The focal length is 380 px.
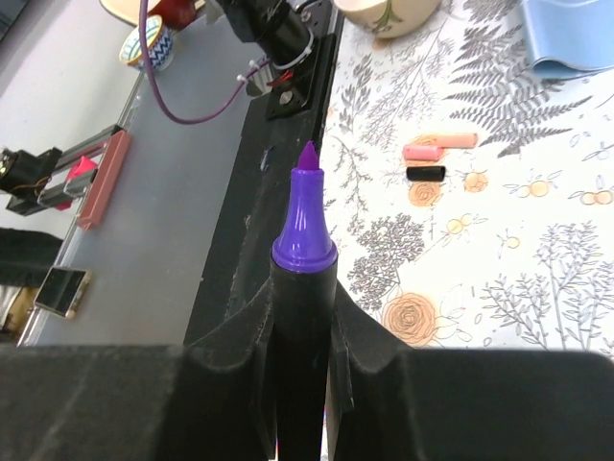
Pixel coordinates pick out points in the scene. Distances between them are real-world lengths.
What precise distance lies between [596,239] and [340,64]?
0.331 m

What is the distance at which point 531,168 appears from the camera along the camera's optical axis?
26.7 centimetres

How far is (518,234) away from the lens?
0.253 m

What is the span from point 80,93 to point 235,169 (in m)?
2.023

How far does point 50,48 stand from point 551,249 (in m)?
2.417

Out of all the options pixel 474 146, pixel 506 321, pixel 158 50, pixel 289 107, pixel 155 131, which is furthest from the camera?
pixel 158 50

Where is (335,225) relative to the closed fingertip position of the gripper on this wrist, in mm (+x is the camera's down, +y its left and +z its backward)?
(-28, -27, -199)

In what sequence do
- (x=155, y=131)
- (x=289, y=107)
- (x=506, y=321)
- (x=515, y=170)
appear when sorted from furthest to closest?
(x=155, y=131), (x=289, y=107), (x=515, y=170), (x=506, y=321)

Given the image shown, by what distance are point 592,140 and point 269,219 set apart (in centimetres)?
28.2

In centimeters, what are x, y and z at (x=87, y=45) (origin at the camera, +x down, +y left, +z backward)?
(-102.2, 118.9, -201.7)

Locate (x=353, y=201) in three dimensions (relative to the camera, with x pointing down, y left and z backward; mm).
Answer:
(-31, -43, -348)

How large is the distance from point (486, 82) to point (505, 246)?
0.153 m

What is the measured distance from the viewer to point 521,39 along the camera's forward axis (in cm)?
31.7

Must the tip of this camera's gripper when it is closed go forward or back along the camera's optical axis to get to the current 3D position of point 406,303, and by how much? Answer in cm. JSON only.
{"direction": "forward", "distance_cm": 12.9}

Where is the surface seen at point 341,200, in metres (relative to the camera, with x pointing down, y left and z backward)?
(-0.032, -0.032, -0.357)

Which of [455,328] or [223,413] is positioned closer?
[223,413]

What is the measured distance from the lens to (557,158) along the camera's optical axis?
0.259 meters

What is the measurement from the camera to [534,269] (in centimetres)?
23.9

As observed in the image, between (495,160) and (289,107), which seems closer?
(495,160)

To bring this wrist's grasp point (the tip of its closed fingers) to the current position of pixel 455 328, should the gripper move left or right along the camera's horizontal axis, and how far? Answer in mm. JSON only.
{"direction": "right", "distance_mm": 100}

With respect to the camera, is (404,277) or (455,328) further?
(404,277)

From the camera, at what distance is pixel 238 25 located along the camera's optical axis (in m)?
0.433

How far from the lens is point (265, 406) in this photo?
2.78 inches

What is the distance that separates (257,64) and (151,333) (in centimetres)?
40.3

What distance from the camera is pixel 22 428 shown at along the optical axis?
31mm

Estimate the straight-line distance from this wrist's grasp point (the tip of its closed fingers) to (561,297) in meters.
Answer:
0.173

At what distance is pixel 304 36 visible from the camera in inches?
18.10
